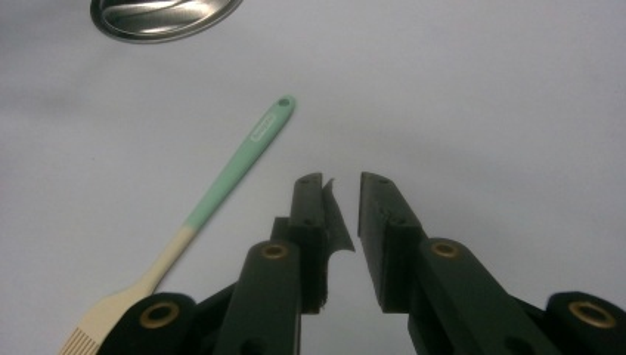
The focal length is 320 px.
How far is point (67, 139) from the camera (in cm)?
22.7
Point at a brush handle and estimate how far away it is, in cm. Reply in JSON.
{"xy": [275, 119], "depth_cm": 21.8}
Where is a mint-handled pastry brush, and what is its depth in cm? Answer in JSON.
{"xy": [101, 318], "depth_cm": 16.0}
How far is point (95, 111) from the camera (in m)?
0.24
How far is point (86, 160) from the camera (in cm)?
21.7
